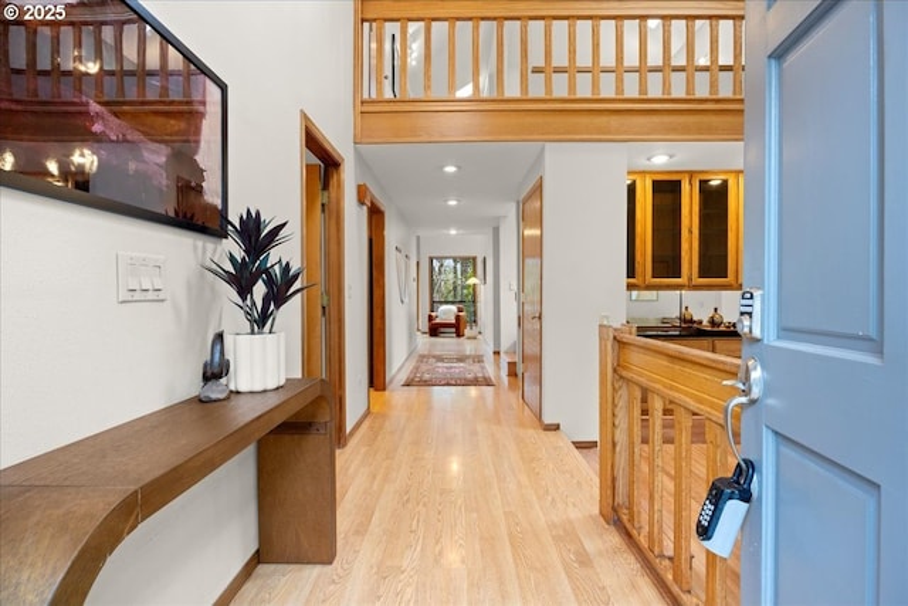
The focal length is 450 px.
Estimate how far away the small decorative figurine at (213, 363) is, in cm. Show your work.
Edge pixels: (221, 330), (211, 402)
Actual size ≈ 22.3 cm
Size in the image = √((221 - 211)² + (402 - 330)²) = 73 px
Distance = focal length · actual size / size in the image = 450 · 22.3 / 73 = 137.5 cm
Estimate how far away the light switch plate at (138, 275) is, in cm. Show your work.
Edge pixels: (116, 277), (165, 277)
Actual size ≈ 12.8 cm
Size in the image = 165 - 116 = 49 px
Distance = focal length · actual size / size in the image = 450 · 12.8 / 49 = 117.6 cm
